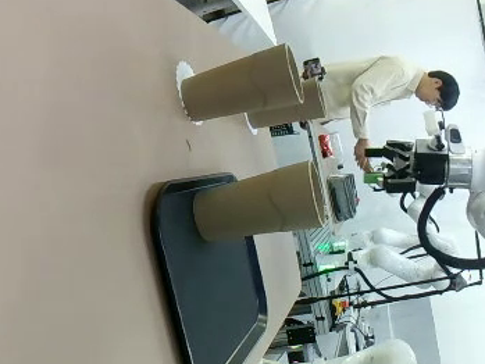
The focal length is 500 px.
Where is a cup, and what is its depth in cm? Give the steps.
Position in the image: (263, 81)
Edge pixels: (183, 105), (298, 72)
Span in the image = sqrt((298 - 183)^2 + (105 - 72)^2) = 120 px
Actual span: about 16.5 cm
Distance from the camera = focal length * actual span / span in the image = 500 * 16.5 / 120 = 68.8 cm
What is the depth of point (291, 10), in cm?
339.4
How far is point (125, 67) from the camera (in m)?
0.541
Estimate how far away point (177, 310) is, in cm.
52.6
